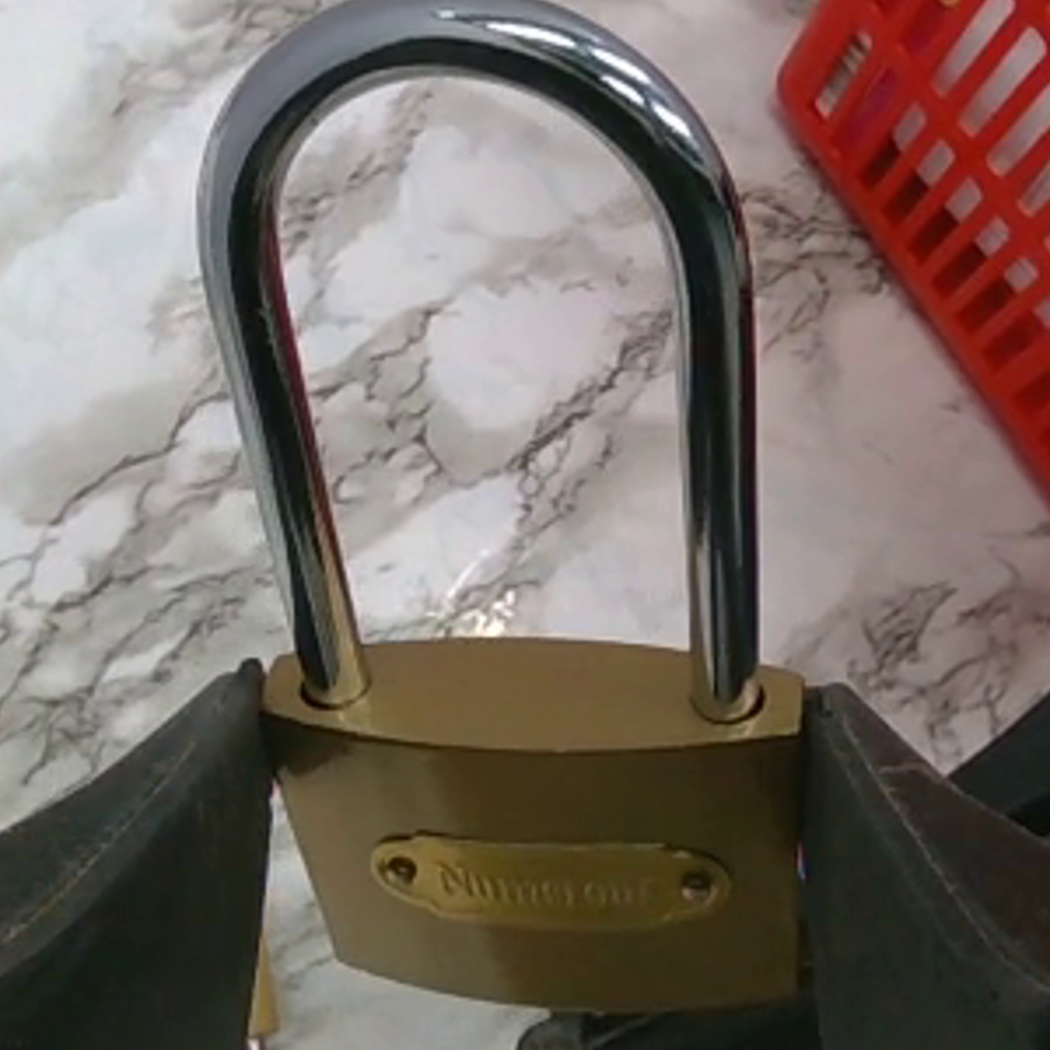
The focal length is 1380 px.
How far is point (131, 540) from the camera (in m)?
0.338
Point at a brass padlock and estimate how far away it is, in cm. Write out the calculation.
Position in the image: (537, 820)
Opposite edges: (272, 533), (755, 471)
Apparent size = √((755 − 272)² + (533 − 471)²) = 487 px
True size ≈ 4.5 cm
Depth = focal length × true size / apparent size = 1380 × 4.5 / 487 = 12.8 cm
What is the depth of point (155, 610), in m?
0.334
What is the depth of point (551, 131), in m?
0.433
